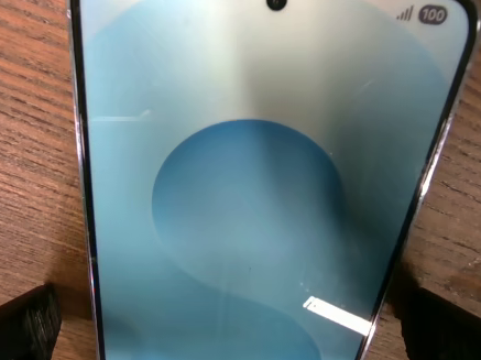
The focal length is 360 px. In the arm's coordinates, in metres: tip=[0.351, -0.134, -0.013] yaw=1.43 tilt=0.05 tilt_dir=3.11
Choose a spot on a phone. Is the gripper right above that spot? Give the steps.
Phone: pixel (259, 200)
Where the gripper would land: (233, 305)
Gap right in the picture ≈ 0.005 m
Gap up in the picture ≈ 0.034 m
Picture right, in the arm's axes = (cos(yaw), sin(yaw)) = (cos(1.43), sin(1.43)) = (0.140, 0.990)
Picture up, in the arm's axes = (-sin(yaw), cos(yaw)) = (-0.990, 0.140)
Move = gap right × picture right + gap up × picture up = 0.005 × (0.140, 0.990) + 0.034 × (-0.990, 0.140) = (-0.033, 0.010) m
Goal = tip + move = (0.351, -0.134) + (-0.033, 0.010) = (0.318, -0.124) m
Distance to move = √((-0.033)² + 0.010²) = 0.034 m
Lined up (within 0.02 m)? 0.034 ≥ 0.02, so no
